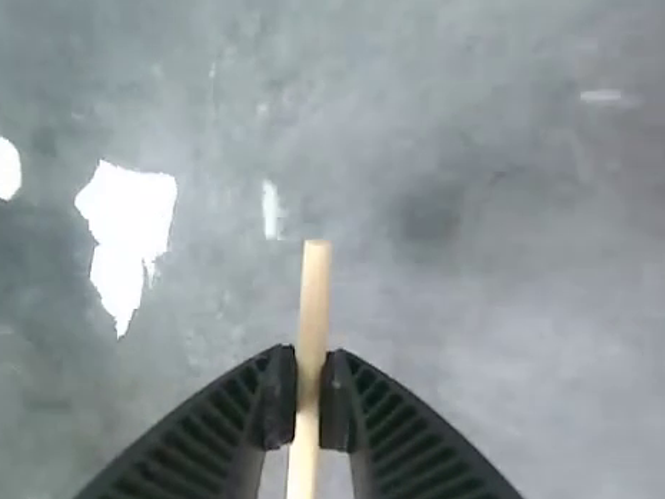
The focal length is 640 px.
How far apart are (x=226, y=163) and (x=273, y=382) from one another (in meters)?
0.060

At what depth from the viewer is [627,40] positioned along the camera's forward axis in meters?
0.140

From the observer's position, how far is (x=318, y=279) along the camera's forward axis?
0.135m

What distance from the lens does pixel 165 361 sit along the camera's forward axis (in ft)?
0.571

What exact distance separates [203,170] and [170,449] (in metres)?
0.076

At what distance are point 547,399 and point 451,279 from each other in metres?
0.044

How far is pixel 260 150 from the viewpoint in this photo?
154 millimetres

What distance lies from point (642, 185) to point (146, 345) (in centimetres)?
13.1

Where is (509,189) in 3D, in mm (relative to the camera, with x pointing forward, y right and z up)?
(153, 42, 14)

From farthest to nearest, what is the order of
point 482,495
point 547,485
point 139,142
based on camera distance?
point 547,485 → point 139,142 → point 482,495

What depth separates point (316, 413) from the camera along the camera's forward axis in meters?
0.132

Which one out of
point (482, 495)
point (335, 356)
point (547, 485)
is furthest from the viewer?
point (547, 485)

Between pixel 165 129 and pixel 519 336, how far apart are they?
10.2 cm

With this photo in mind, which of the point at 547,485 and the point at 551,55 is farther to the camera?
the point at 547,485

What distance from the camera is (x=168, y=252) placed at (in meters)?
0.164

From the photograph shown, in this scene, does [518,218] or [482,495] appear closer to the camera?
[482,495]

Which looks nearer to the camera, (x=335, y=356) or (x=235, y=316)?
(x=335, y=356)

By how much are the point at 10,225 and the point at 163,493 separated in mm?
102

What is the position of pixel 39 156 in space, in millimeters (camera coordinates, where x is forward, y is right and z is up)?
(158, -70, 22)

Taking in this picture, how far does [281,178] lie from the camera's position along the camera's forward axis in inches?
6.12

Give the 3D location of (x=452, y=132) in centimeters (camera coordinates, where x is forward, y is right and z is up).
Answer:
(14.9, 2.8, 2.7)

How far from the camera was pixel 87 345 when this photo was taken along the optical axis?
0.571ft

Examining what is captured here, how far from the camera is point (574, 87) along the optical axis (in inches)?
5.67
